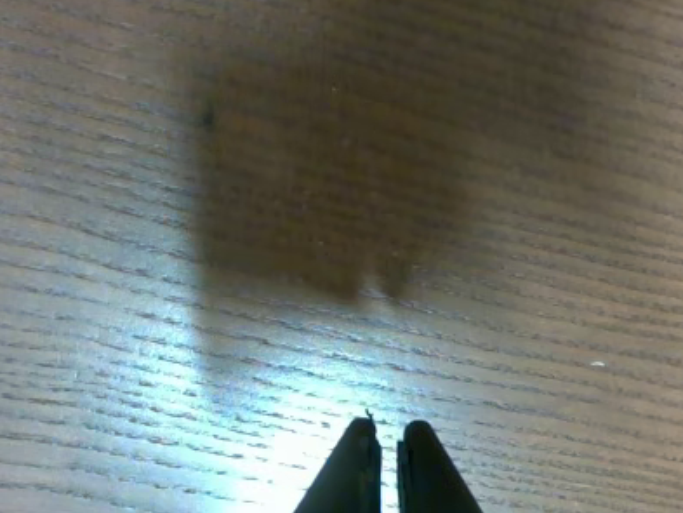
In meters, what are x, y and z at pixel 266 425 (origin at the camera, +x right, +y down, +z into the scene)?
(-0.016, 0.037, 0.126)

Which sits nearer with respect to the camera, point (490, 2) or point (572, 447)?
point (490, 2)

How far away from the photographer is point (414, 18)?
0.108 meters

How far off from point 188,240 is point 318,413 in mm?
47

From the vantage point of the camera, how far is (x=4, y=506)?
0.128 meters

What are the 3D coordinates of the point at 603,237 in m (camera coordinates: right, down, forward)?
(0.058, -0.004, 0.119)

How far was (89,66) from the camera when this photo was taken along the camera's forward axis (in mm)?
108

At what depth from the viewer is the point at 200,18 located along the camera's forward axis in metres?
0.107

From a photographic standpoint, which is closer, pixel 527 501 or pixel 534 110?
pixel 534 110

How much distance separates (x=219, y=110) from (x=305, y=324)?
0.046 meters

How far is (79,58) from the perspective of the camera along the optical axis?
10.8cm

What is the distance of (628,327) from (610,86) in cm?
5.4

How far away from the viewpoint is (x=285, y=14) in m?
0.107

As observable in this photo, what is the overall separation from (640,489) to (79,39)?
0.159 meters

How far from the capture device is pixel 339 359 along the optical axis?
0.123 m

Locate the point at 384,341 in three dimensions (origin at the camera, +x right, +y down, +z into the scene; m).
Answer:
(0.010, 0.018, 0.123)

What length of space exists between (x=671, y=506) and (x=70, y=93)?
16.6 cm

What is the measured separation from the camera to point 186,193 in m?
0.114

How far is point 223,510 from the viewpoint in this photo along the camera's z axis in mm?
130

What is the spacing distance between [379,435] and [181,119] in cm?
7.9
